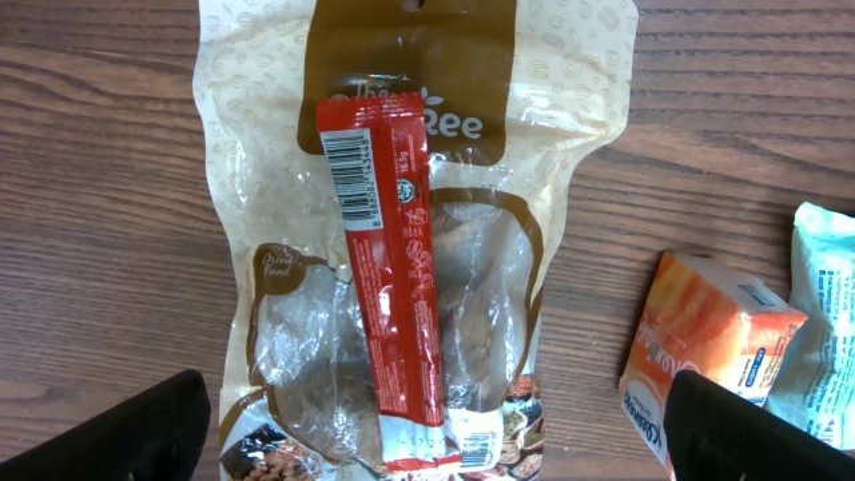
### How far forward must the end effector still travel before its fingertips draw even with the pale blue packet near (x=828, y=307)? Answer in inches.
approximately 2.4 inches

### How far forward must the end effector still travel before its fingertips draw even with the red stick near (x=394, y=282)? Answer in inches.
approximately 2.3 inches

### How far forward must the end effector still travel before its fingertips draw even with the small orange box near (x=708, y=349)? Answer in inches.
approximately 1.7 inches

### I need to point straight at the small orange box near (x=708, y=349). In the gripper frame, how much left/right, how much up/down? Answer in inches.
3.7 inches to the right, then 1.0 inches down

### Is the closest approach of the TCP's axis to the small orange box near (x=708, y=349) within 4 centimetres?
no

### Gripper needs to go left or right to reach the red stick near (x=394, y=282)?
left

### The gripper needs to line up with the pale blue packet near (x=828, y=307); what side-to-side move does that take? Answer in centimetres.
14.8 centimetres to the right

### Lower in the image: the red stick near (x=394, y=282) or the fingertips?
the fingertips

